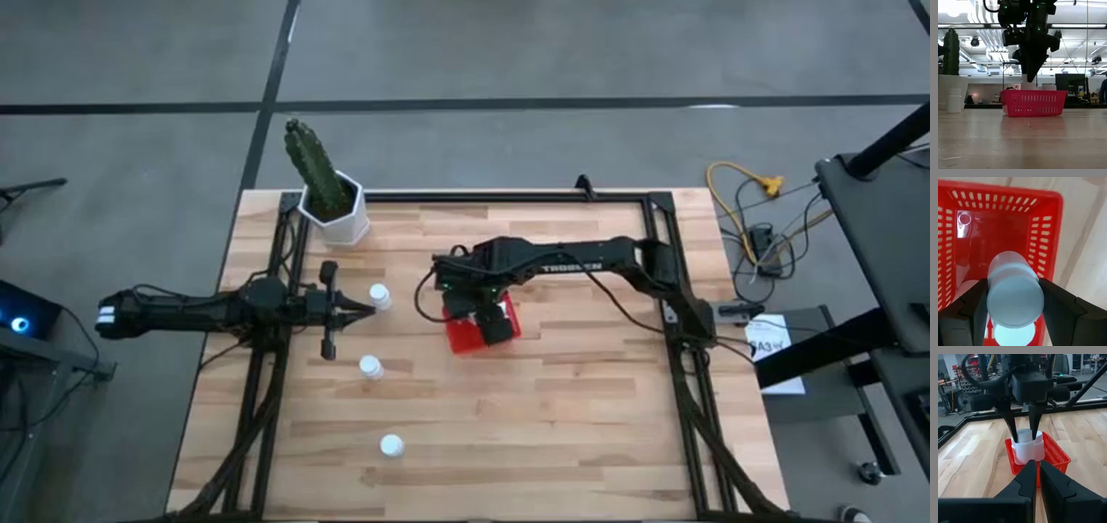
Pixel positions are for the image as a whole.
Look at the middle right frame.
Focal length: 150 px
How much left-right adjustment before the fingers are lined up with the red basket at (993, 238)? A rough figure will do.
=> 2 centimetres left
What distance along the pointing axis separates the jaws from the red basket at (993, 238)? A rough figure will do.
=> 8 centimetres
